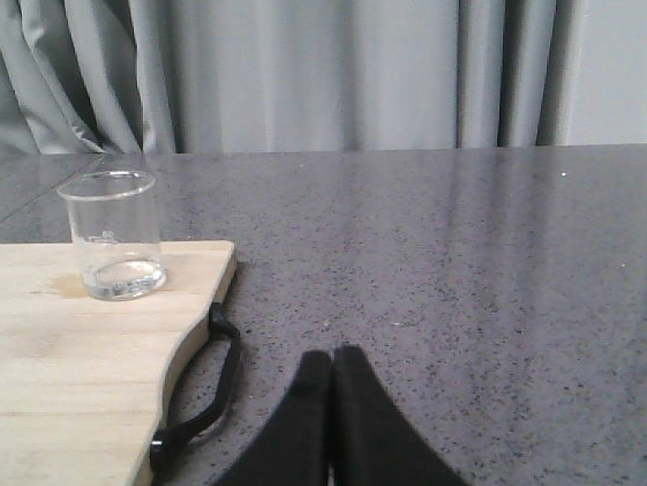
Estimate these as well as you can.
The distance from the camera to the black strap handle at pixel (230, 376) is 26.0 cm.
Measured in 3D, the distance from the black strap handle at pixel (230, 376) to the surface at (458, 278) is 17.1 cm.
The scene depth at the surface at (622, 433) is 23.1 cm.
The surface at (177, 116) appears at a camera distance of 69.8 cm.
The distance from the camera to the surface at (458, 278) minus the distance to the surface at (488, 352) comes out to 7.7 cm.
